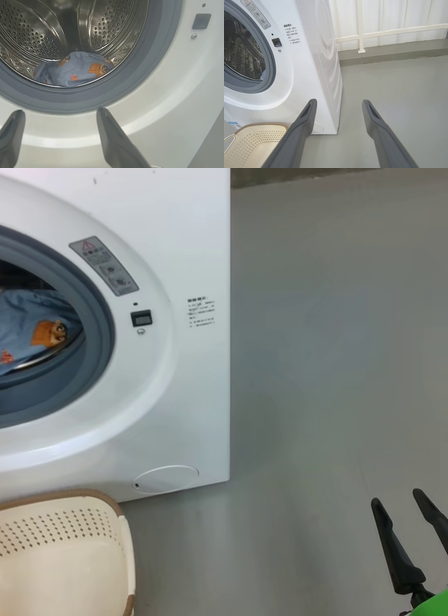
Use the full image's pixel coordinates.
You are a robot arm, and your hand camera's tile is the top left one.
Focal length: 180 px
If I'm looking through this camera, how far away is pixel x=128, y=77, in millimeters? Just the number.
315
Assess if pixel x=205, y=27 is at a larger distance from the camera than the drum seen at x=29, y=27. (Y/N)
N
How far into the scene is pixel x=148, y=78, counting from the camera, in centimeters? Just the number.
32.5
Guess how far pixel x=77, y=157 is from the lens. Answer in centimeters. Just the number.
37.8
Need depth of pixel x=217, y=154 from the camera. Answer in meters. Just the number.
0.666
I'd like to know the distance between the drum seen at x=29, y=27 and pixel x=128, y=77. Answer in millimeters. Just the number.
344
